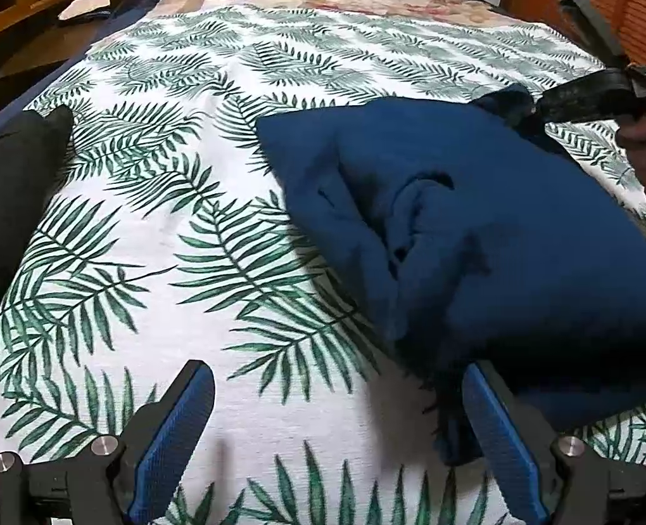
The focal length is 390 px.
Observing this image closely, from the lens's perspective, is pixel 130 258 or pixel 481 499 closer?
pixel 481 499

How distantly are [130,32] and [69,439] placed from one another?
857 millimetres

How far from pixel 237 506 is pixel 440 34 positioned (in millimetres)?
936

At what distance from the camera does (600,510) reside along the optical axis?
49 millimetres

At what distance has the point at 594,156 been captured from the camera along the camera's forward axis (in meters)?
0.398

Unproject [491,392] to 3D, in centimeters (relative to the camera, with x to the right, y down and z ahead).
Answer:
(4.5, 3.5, 9.4)

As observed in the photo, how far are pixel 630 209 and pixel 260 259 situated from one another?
14.87 inches

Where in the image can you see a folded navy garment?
[505,235]

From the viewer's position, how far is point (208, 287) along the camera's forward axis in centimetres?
19.5

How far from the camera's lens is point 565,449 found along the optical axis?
0.223 feet

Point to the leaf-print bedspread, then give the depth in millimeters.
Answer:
(144, 235), 227 millimeters

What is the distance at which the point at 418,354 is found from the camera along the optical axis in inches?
5.16

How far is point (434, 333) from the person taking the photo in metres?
0.129

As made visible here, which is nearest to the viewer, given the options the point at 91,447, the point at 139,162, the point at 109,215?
the point at 91,447

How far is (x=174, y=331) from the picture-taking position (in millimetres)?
169

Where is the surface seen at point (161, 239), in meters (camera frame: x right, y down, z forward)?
(-0.099, -0.014, 0.226)

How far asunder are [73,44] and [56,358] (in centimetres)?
116.6

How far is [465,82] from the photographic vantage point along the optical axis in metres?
0.527

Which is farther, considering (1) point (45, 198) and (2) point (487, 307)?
(1) point (45, 198)
